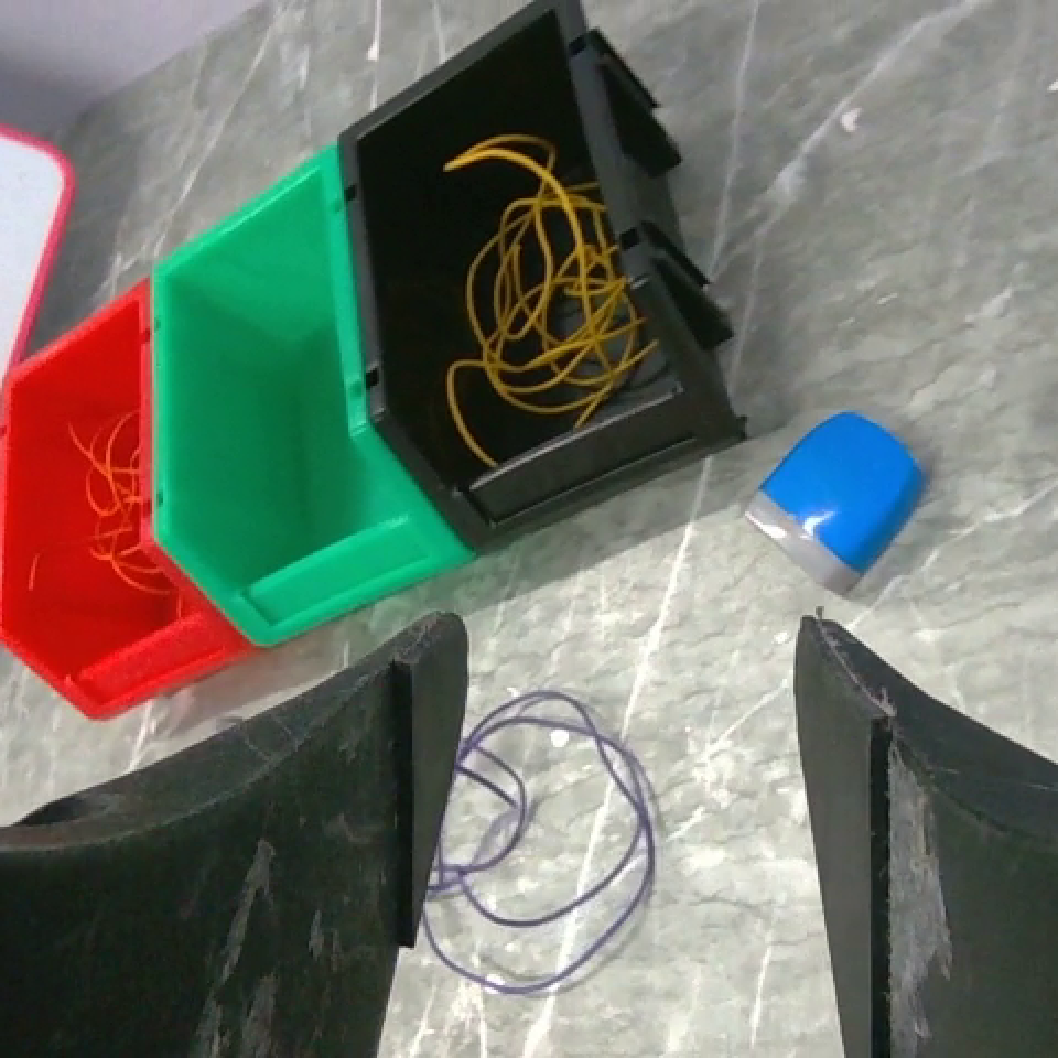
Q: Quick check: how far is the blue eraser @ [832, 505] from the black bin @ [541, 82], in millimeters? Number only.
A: 214
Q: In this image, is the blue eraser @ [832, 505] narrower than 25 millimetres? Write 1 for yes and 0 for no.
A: 0
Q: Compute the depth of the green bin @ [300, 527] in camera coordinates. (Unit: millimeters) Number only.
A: 453
